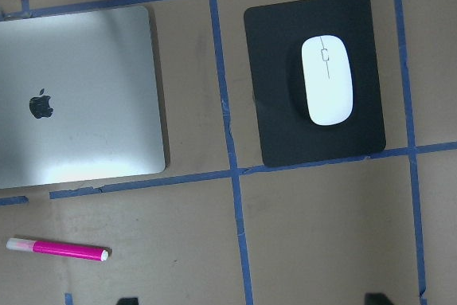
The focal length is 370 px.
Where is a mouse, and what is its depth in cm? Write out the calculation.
Position in the image: (326, 80)
Edges: (322, 36), (333, 124)
Span in the image = √((333 − 322)² + (124 − 36)²) = 89 px
Real span ≈ 11.2 cm
Depth = focal length × real span ÷ span in the image = 370 × 11.2 ÷ 89 = 46.6 cm
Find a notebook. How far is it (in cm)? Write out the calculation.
Position in the image: (62, 99)
Edges: (49, 16), (66, 181)
Span in the image = √((66 − 49)² + (181 − 16)²) = 166 px
Real span ≈ 21.5 cm
Depth = focal length × real span ÷ span in the image = 370 × 21.5 ÷ 166 = 47.9 cm
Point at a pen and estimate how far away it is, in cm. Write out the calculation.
Position in the image: (56, 249)
Edges: (6, 242), (107, 255)
Span in the image = √((107 − 6)² + (255 − 242)²) = 102 px
Real span ≈ 14.0 cm
Depth = focal length × real span ÷ span in the image = 370 × 14.0 ÷ 102 = 50.8 cm
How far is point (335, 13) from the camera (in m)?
0.481
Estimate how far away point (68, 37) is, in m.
0.480
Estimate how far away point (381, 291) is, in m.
0.510
